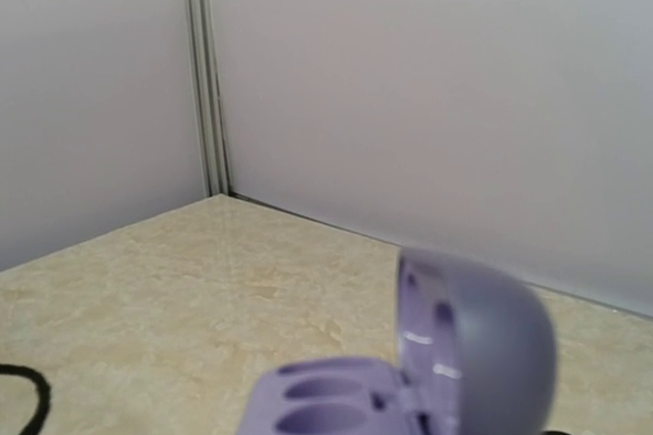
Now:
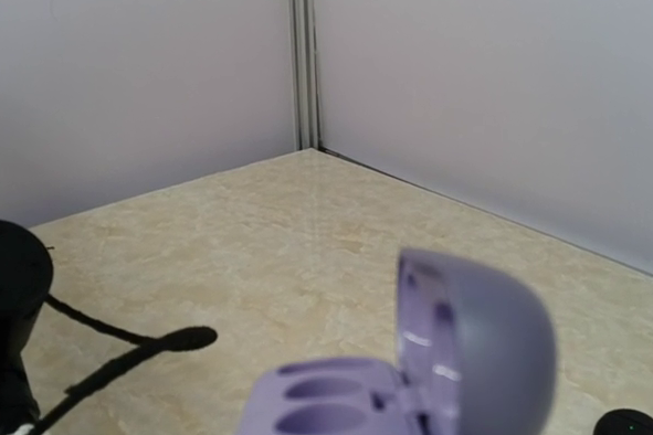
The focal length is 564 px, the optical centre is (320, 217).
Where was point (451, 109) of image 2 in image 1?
[356, 147]
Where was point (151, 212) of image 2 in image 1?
[61, 271]
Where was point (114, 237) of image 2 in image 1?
[23, 301]
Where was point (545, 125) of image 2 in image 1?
[448, 156]
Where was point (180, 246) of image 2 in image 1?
[91, 305]
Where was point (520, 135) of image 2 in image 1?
[425, 167]
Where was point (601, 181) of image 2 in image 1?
[507, 206]
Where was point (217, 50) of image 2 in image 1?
[119, 101]
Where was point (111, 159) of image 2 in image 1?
[16, 219]
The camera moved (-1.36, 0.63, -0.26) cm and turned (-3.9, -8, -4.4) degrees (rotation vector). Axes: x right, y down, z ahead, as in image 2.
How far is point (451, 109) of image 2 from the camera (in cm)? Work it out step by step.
Same point in image 1: (356, 147)
Lens distortion: small
Without the rotation = (356, 147) rotated by (3.9, 8, 4.4) degrees = (444, 112)
Shift in x = 444 - 451 = -7 px, too small to triangulate
Estimated depth ≈ 76.8 cm
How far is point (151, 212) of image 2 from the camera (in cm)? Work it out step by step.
Same point in image 1: (61, 271)
Lens distortion: too large to triangulate
Estimated depth ≈ 75.9 cm
